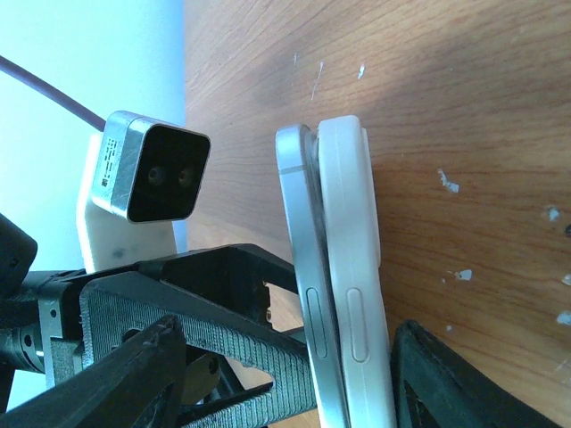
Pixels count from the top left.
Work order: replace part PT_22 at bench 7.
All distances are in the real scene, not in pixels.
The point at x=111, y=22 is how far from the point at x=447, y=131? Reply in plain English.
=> The straight-line distance between the point at x=447, y=131 and the point at x=111, y=22 is 0.576 metres.
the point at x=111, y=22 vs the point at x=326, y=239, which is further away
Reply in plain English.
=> Between the point at x=111, y=22 and the point at x=326, y=239, the one lying at greater depth is the point at x=111, y=22.
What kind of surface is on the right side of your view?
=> A scuffed brown wooden surface
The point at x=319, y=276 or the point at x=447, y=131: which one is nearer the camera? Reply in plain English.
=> From the camera's viewpoint, the closer of the point at x=319, y=276 and the point at x=447, y=131 is the point at x=319, y=276.
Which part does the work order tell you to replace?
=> PT_22
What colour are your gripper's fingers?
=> Black
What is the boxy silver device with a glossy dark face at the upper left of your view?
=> It looks like a small camera unit with two lenses.
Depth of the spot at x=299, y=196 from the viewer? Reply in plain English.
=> The camera is separated from the spot at x=299, y=196 by 0.088 metres.
